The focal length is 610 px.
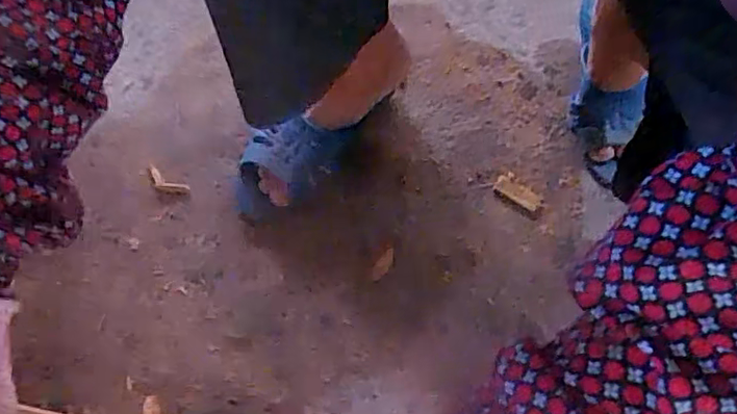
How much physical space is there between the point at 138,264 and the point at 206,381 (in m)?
0.13

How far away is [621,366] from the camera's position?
261mm

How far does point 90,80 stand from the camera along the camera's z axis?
1.207 ft

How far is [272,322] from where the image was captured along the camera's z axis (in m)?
0.53

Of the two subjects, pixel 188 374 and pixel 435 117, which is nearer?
pixel 188 374

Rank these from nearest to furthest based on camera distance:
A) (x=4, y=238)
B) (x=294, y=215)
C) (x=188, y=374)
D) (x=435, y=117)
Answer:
(x=4, y=238) < (x=188, y=374) < (x=294, y=215) < (x=435, y=117)

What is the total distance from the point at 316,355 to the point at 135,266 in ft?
0.62

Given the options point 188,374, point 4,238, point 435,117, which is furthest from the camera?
point 435,117

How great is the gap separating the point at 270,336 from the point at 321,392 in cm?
6.5

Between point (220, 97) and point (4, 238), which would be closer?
point (4, 238)

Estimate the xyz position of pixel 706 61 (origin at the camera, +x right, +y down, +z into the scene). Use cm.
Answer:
(20.6, -8.9, 37.5)

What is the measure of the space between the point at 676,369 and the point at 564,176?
382 millimetres

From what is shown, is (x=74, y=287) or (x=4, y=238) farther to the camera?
(x=74, y=287)

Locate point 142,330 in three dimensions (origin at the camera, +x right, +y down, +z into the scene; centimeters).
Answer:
(-19.7, 10.7, 53.4)

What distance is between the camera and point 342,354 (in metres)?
0.52

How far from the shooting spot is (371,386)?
508mm

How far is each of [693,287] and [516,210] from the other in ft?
1.17

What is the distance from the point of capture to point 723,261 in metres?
0.22

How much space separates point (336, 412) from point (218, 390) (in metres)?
0.10

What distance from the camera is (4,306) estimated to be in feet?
1.06

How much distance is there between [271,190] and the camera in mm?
580

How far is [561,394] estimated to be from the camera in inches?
10.54

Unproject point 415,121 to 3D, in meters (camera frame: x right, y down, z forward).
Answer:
(0.050, -0.090, 0.643)
